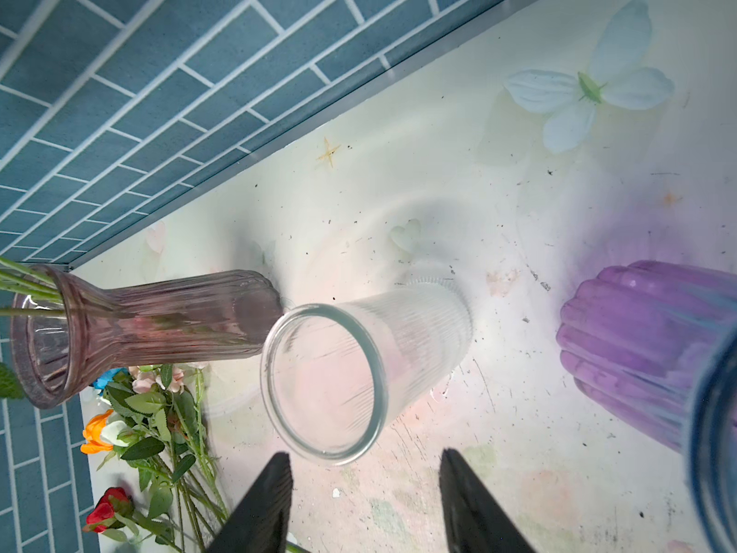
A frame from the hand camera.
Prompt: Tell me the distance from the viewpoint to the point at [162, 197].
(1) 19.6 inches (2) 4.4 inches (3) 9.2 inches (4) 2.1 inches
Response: (1) 19.6 inches

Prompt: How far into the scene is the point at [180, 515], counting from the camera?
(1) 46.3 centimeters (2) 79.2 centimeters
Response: (1) 46.3 centimeters

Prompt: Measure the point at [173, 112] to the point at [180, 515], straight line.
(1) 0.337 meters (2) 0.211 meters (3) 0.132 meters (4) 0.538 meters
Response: (4) 0.538 meters

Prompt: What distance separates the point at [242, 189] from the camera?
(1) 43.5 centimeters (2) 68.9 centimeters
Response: (1) 43.5 centimeters

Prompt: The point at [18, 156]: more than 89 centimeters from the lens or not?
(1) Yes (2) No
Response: (2) No

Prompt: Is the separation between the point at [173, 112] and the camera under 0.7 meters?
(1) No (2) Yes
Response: (2) Yes

